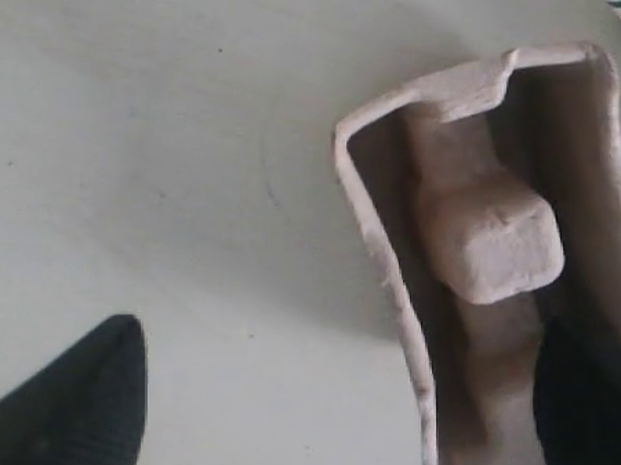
Q1. What's the distance from my viewpoint to the spot at pixel (x=496, y=102) (centimeters)? Format: JSON
A1. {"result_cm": 14.0}

Q2. What's the 3D distance the spot at pixel (x=199, y=141) to the spot at pixel (x=173, y=88) (centimeters)? Format: JSON
A2. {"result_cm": 1.6}

Q3. Depth reading at the spot at pixel (x=166, y=117) (centimeters)? Format: JSON
A3. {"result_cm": 18.7}

Q4. Work out how far the spot at pixel (x=323, y=244) is from the camera's viewpoint. (in centimeters) Format: JSON
A4. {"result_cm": 19.8}

Q5. What's the camera depth reading for the spot at pixel (x=199, y=141) (centimeters)? Format: JSON
A5. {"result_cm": 18.9}

Q6. Depth reading at the spot at pixel (x=262, y=260) (centimeters)? Format: JSON
A6. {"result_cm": 19.9}

Q7. depth from camera for the spot at pixel (x=173, y=88)
(in centimeters) Format: JSON
A7. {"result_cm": 18.5}

Q8. From where this photo was taken, how far away is the spot at pixel (x=15, y=207) (centimeters)? Format: JSON
A8. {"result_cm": 19.2}

